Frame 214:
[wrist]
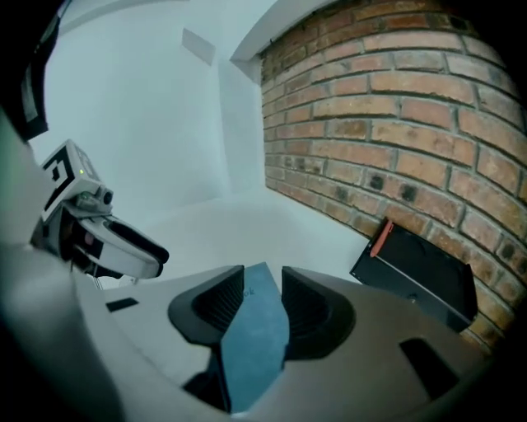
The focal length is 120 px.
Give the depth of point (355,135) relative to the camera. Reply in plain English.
The picture puts point (355,135) at a depth of 24.0 cm.
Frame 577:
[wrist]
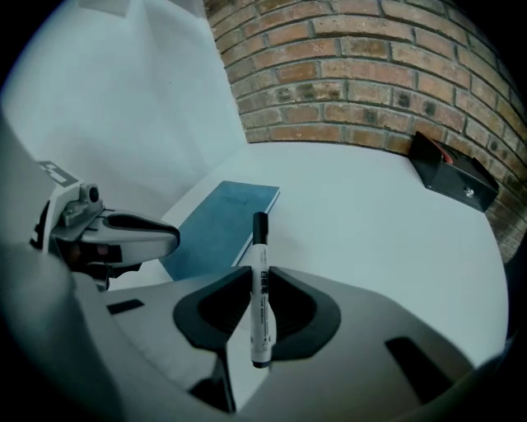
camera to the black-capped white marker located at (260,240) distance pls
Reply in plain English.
The range from the camera to the black-capped white marker located at (260,240) is 12.8 cm.
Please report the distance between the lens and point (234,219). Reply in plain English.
Along the camera's viewing axis, point (234,219) is 19.2 cm out.
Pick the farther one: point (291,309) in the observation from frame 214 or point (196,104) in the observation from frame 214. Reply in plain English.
Of the two, point (291,309) in the observation from frame 214 and point (196,104) in the observation from frame 214, the farther is point (196,104) in the observation from frame 214.
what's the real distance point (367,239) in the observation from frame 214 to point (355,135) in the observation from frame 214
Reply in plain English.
Measured point to point, point (367,239) in the observation from frame 214 and point (355,135) in the observation from frame 214 are 26.8 cm apart.
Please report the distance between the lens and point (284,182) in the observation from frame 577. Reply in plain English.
From where the picture was taken, point (284,182) in the observation from frame 577 is about 24.4 cm away.
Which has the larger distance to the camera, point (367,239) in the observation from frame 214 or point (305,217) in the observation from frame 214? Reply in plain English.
Measured from the camera, the farther of point (367,239) in the observation from frame 214 and point (305,217) in the observation from frame 214 is point (305,217) in the observation from frame 214.
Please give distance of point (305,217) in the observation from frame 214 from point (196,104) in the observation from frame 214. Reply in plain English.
The segment joining point (305,217) in the observation from frame 214 and point (196,104) in the observation from frame 214 has a length of 63.4 cm.
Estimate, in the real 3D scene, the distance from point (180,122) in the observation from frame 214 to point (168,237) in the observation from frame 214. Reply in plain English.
The straight-line distance between point (180,122) in the observation from frame 214 and point (168,237) in the observation from frame 214 is 46.8 cm.
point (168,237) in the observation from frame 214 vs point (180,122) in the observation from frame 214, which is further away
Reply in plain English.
Of point (168,237) in the observation from frame 214 and point (180,122) in the observation from frame 214, the camera is farther from point (180,122) in the observation from frame 214.
